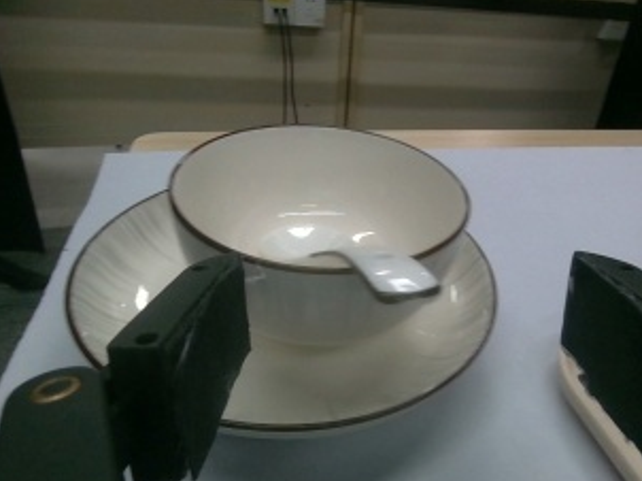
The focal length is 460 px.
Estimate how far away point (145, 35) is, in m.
1.17
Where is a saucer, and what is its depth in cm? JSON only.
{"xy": [313, 390], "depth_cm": 17.1}
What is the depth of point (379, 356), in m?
0.20
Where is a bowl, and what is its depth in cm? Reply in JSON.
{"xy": [290, 192], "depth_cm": 22.1}
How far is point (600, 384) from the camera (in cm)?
8.7
